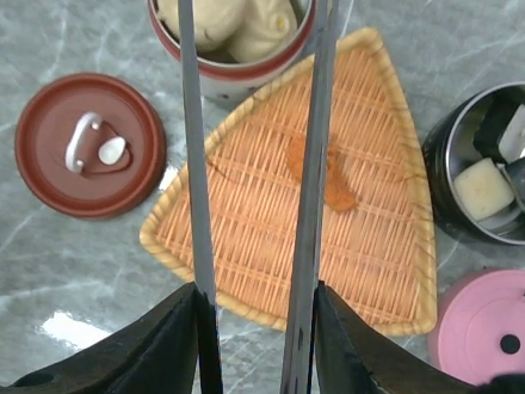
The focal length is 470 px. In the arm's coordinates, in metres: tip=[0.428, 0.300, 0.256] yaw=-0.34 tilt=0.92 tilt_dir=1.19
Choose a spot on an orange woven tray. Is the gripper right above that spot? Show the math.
Orange woven tray: at (378, 251)
Where the gripper would land: (257, 270)
Error right in the picture ~ 0.097 m
Error up in the picture ~ 0.015 m
Picture right, in the arm's axes = (cos(yaw), sin(yaw)) = (cos(-0.34), sin(-0.34)) = (0.943, -0.333)
Picture up, in the arm's axes = (-sin(yaw), cos(yaw)) = (0.333, 0.943)
Move = error right * picture right + error up * picture up = 0.097 * (0.943, -0.333) + 0.015 * (0.333, 0.943) = (0.096, -0.018) m
Target = tip + move = (0.428, 0.300) + (0.096, -0.018) = (0.524, 0.282) m
Distance to move = sqrt(0.096**2 + (-0.018)**2) = 0.098 m
Lined up (within 0.02 m)? 0.098 >= 0.02, so no
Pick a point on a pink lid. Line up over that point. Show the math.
Pink lid: at (506, 321)
Where the gripper would land: (257, 270)
Error right in the picture ~ 0.203 m
Error up in the picture ~ -0.043 m
Picture right, in the arm's axes = (cos(yaw), sin(yaw)) = (cos(-0.34), sin(-0.34)) = (0.943, -0.333)
Picture up, in the arm's axes = (-sin(yaw), cos(yaw)) = (0.333, 0.943)
Move = error right * picture right + error up * picture up = 0.203 * (0.943, -0.333) + (-0.043) * (0.333, 0.943) = (0.177, -0.108) m
Target = tip + move = (0.428, 0.300) + (0.177, -0.108) = (0.605, 0.192) m
Distance to move = sqrt(0.177**2 + (-0.108)**2) = 0.207 m
Lined up before moving (within 0.02 m)? 0.207 >= 0.02, so no
